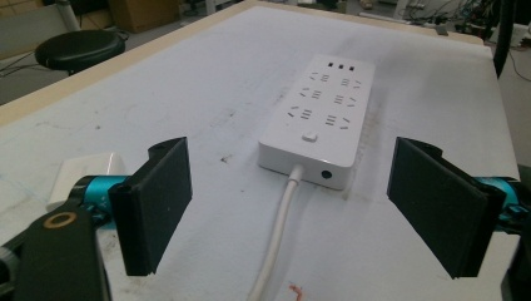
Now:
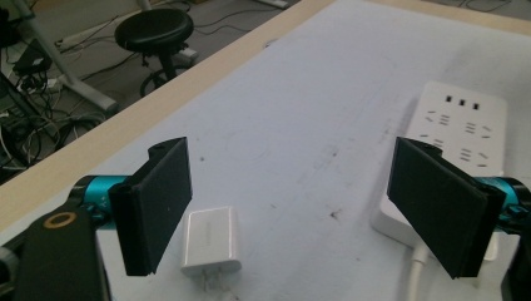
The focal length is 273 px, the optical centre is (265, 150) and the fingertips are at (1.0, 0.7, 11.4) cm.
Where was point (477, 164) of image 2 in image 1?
[347, 105]
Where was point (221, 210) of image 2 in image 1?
[102, 155]
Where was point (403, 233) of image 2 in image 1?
[285, 163]
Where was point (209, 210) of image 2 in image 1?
[89, 156]
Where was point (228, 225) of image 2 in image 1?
[107, 166]
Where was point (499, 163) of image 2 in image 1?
[364, 104]
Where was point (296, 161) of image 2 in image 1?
[193, 122]
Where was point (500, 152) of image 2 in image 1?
[366, 96]
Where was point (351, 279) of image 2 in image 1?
[233, 207]
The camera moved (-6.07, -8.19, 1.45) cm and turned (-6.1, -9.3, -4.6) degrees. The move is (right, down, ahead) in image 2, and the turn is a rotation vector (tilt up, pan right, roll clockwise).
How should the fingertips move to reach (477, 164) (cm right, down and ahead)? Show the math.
Same point in image 1: (347, 105)
Lens distortion: small
Without the rotation = (347, 105) rotated by (6.1, 9.3, 4.6) degrees = (406, 80)
Disparity in y = 80 - 164 = -84 px
Pixels from centre = 80 - 150 = -70 px
Depth = (focal length · move down - pixels from centre · move ahead) / disparity = (273 · (-8.19) - (-70) · 1.45) / (-84) = (-2235.87 - (-101.5)) / (-84) = -2134.37 / (-84) = 25.4 cm
Right of the camera ≈ 20.0 cm
Down from the camera ≈ 1.3 cm
From the fingertips = (right, down, depth) - fingertips = (20.0, 1.3, 25.4) - (1.0, 0.7, 11.4) = (19.0, 0.6, 14.0) cm
If I closed now, would that point be between the fingertips? no
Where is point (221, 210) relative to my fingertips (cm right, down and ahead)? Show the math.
Same point in image 1: (102, 155)
Lens distortion: small
Without the rotation = (102, 155) rotated by (6.1, 9.3, 4.6) degrees = (158, 116)
Disparity in y = 116 - 210 = -94 px
Pixels from centre = 116 - 150 = -34 px
Depth = (focal length · move down - pixels from centre · move ahead) / disparity = (273 · (-8.19) - (-34) · 1.45) / (-94) = (-2235.87 - (-49.3)) / (-94) = -2186.57 / (-94) = 23.3 cm
Right of the camera = (x - centre x) · depth / focal length = (221 - 265) · 23.3 / 273 = -3.8 cm
Down from the camera = (y - centre y) · depth / focal length = (210 - 150) · 23.3 / 273 = 5.1 cm
From the fingertips = (right, down, depth) - fingertips = (-3.8, 5.1, 23.3) - (1.0, 0.7, 11.4) = (-4.8, 4.4, 11.9) cm
If I closed now, would that point be between the fingertips? no
